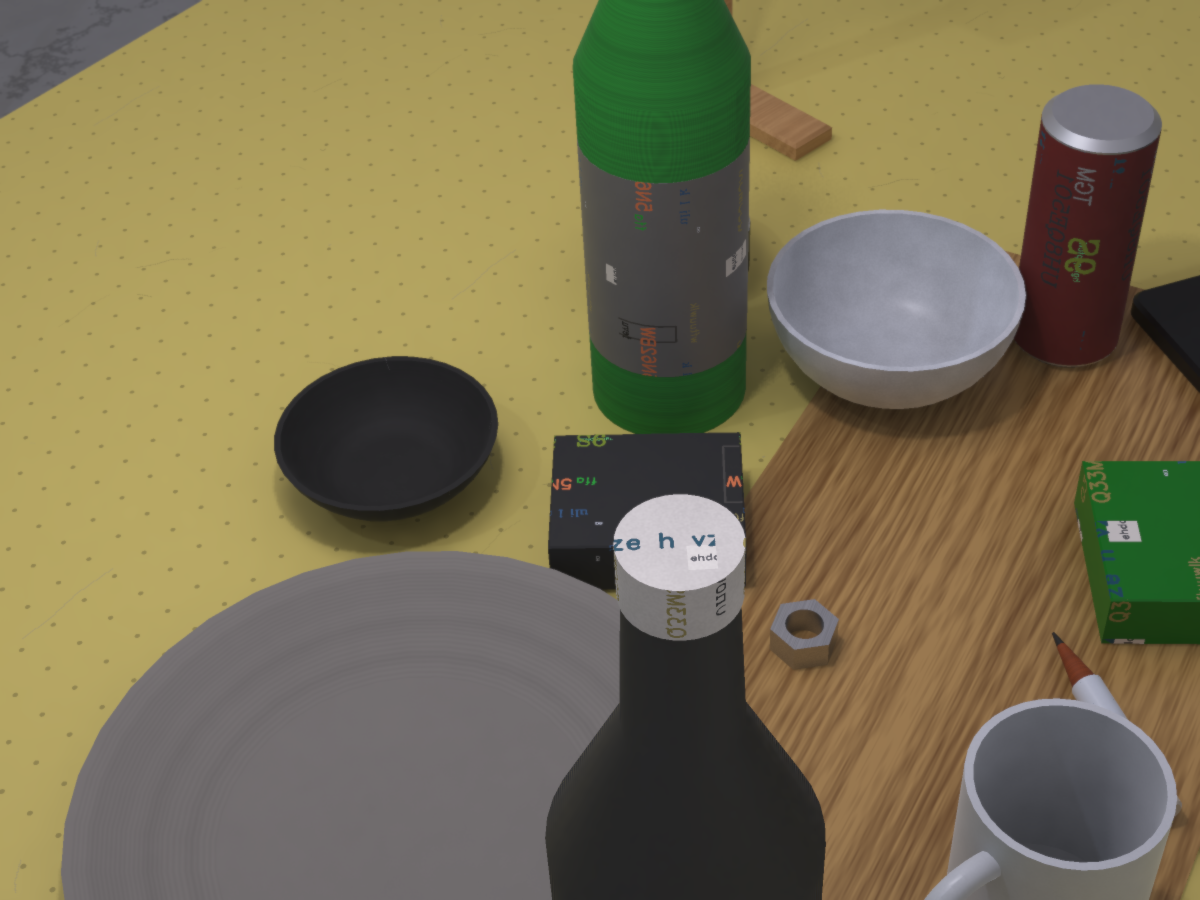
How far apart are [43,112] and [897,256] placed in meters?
0.534

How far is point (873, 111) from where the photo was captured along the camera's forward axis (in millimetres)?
1067

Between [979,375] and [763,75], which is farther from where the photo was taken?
[763,75]

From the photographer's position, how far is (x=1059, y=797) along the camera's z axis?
673mm

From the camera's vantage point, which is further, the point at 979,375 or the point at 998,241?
the point at 998,241

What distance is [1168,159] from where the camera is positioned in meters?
1.020

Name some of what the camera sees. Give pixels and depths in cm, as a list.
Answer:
- bowl [386,437]: 87.8 cm
- nut [808,621]: 77.8 cm

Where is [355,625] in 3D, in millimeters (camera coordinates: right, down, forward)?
(-105, 75, 779)

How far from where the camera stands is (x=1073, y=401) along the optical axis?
87.9cm

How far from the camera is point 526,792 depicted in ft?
2.374

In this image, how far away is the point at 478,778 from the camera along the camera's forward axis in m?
0.730

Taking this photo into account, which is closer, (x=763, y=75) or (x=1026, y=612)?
(x=1026, y=612)

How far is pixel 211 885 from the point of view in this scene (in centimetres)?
69.8

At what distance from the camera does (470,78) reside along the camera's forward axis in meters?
1.111

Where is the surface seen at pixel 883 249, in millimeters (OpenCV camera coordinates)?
(144, -102, 920)

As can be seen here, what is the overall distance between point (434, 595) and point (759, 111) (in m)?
0.406

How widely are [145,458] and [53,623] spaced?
0.106 metres

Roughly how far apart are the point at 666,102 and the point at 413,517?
0.231 metres
